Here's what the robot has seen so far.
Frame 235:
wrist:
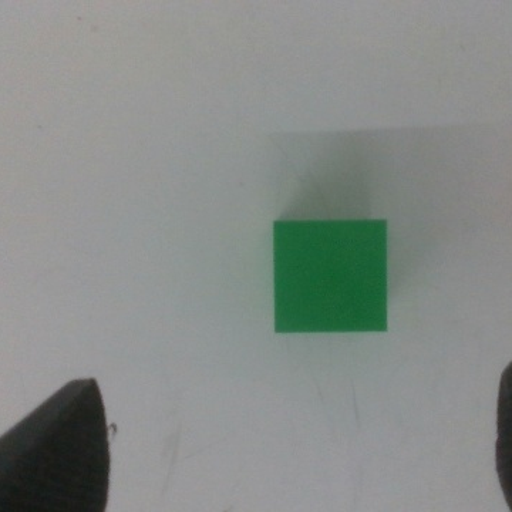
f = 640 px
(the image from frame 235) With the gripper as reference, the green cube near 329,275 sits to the right.
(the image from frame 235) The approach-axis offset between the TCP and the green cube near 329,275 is fifteen centimetres.
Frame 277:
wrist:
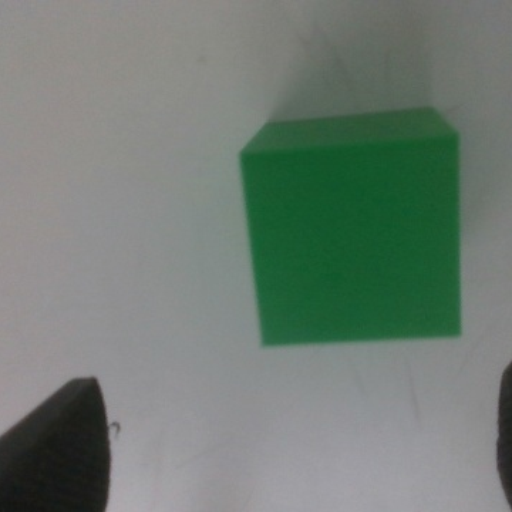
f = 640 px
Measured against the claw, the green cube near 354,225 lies right.
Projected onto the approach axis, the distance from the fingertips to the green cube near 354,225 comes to four centimetres.
